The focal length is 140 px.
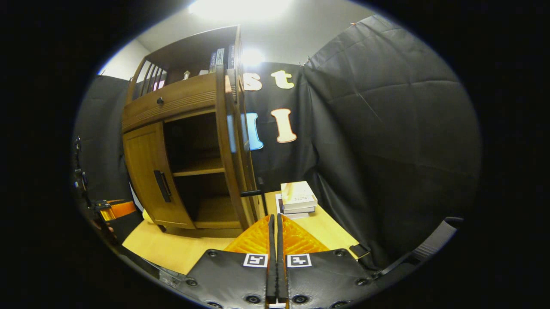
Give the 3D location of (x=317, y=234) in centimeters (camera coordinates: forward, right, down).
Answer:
(47.6, 17.4, 36.3)

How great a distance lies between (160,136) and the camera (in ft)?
1.132

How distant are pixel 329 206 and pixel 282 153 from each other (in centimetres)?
66.1

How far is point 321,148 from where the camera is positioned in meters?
1.091

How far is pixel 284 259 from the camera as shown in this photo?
6.4 centimetres

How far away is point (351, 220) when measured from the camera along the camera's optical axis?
827 mm

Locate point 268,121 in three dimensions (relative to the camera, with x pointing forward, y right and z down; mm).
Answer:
(1094, -58, -343)

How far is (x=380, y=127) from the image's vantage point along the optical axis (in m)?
0.547

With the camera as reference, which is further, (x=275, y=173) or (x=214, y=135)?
(x=275, y=173)

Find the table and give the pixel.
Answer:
(172,249)

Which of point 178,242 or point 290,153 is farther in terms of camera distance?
point 290,153

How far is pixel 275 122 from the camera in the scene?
1.112 meters

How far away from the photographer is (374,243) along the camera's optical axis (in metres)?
0.584

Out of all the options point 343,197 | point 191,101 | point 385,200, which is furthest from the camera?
point 343,197

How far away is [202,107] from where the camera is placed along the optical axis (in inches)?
14.24

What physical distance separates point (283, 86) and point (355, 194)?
1.202 meters

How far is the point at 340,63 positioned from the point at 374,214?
1.178 m

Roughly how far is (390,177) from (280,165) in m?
0.849
